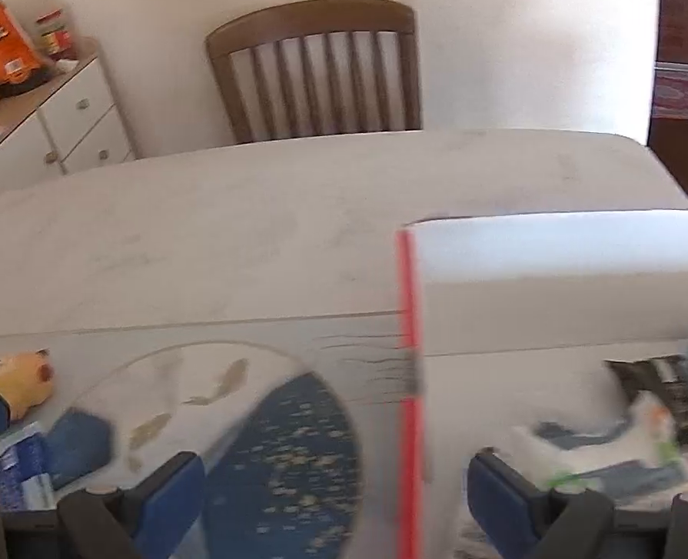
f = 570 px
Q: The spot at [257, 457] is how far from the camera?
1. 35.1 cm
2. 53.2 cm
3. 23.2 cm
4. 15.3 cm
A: 1
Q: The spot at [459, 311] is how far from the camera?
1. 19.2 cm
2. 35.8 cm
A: 2
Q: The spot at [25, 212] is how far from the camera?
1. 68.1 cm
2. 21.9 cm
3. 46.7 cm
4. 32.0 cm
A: 1
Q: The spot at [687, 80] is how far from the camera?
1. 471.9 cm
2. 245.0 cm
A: 2
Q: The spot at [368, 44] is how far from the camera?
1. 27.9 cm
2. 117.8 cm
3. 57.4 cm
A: 2
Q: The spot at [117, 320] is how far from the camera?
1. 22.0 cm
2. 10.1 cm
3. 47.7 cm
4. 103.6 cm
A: 3
